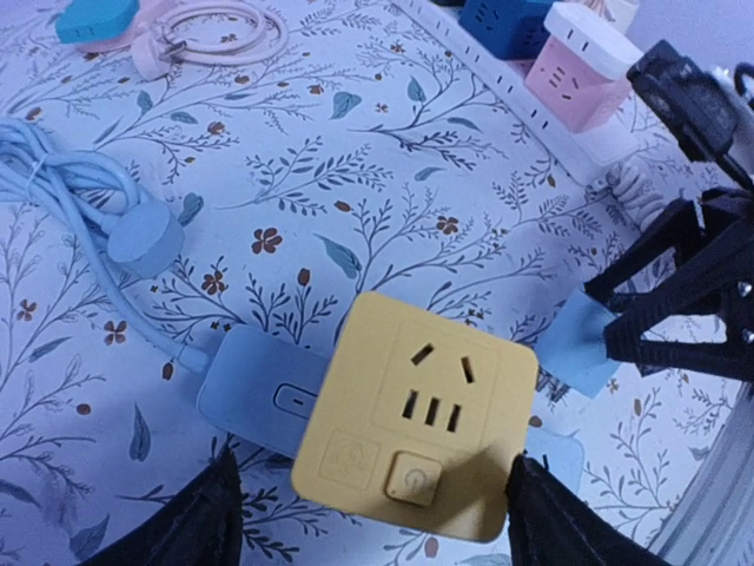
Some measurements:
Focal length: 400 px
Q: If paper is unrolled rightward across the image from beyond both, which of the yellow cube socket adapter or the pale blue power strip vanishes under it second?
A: The yellow cube socket adapter
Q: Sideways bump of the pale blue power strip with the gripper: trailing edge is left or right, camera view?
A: Right
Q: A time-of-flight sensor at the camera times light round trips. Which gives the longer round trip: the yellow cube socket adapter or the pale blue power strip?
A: The pale blue power strip
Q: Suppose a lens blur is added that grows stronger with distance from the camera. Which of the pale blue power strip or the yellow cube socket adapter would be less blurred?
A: The yellow cube socket adapter
